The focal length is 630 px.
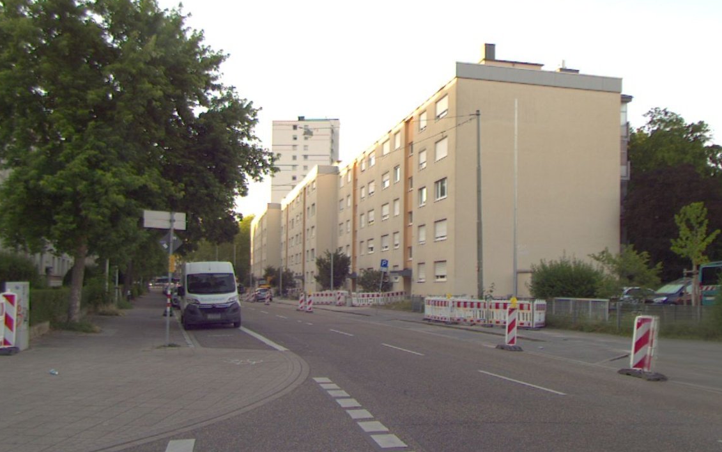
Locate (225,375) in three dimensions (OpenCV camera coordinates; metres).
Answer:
(-2.21, 2.34, 10.06)

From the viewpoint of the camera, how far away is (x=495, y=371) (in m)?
12.0

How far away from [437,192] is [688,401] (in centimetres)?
3619

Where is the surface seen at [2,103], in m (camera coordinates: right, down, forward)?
(-10.74, -3.49, 18.80)

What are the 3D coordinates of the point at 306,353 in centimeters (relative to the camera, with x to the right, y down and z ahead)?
(-124, 275, 1397)

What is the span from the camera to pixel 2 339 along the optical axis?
41.1ft

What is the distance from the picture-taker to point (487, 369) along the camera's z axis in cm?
1232

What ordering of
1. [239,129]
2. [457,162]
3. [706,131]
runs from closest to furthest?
[239,129] < [457,162] < [706,131]

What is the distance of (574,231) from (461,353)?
103ft

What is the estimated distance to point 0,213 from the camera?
684 inches

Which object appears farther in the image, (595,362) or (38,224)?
(38,224)

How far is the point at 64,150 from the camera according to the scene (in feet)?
57.0

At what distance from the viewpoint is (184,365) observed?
37.0ft

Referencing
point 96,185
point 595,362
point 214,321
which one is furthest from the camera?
point 214,321

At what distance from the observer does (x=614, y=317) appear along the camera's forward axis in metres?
22.8

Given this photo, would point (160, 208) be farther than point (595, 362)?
Yes

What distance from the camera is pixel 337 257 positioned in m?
62.2

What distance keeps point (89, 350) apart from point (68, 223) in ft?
17.2

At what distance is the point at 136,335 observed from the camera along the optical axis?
18341mm

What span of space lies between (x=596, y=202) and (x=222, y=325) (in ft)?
103

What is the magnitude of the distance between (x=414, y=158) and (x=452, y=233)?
31.8ft

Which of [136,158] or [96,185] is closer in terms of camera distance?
[96,185]

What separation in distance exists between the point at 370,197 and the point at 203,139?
41.8 meters
